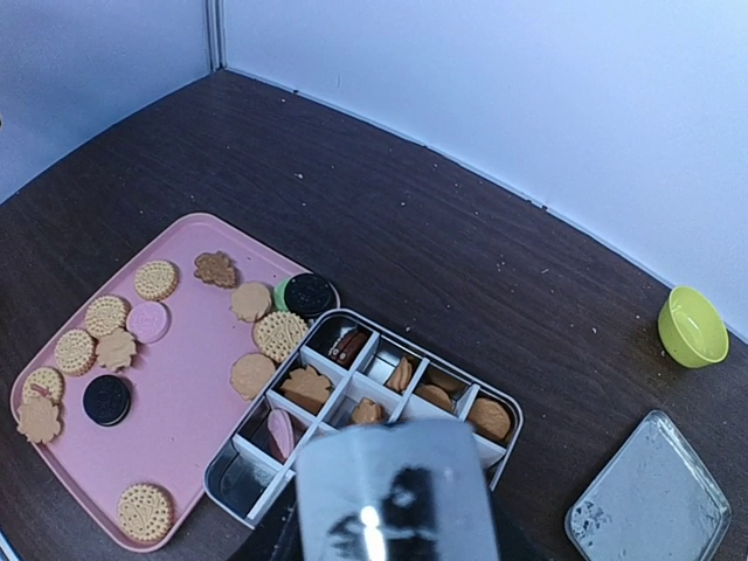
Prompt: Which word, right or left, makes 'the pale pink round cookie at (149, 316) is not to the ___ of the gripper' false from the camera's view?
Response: left

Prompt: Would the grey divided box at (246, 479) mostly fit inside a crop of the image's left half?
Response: yes

